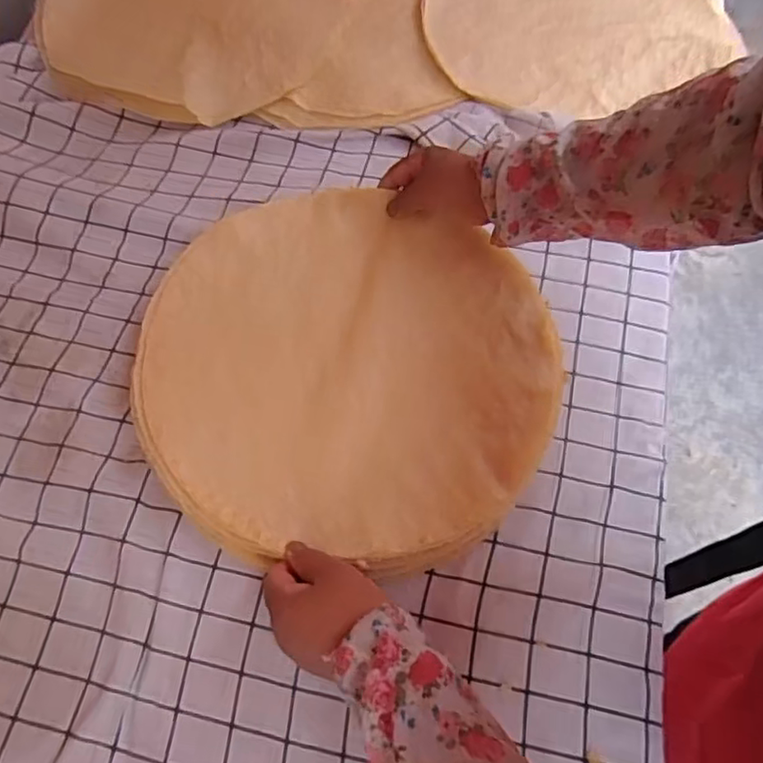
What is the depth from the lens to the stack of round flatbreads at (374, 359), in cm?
53.8
